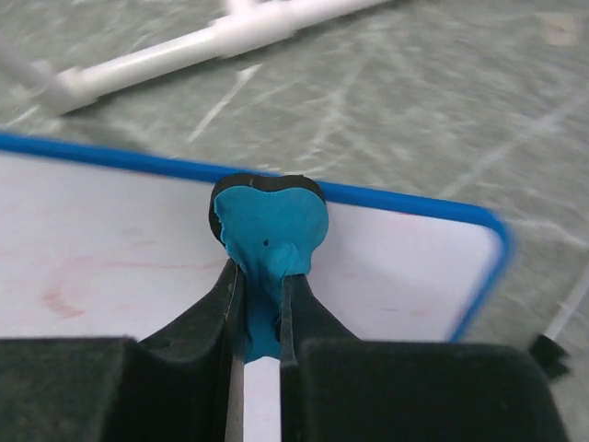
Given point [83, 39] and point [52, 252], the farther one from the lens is point [83, 39].
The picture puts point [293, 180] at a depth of 13 cm.
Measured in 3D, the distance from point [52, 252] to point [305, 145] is 25 cm.
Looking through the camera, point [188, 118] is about 37 cm away.
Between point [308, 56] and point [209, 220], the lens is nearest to point [209, 220].
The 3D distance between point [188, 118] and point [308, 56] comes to 13 cm.
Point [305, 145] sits 36 cm from the camera.
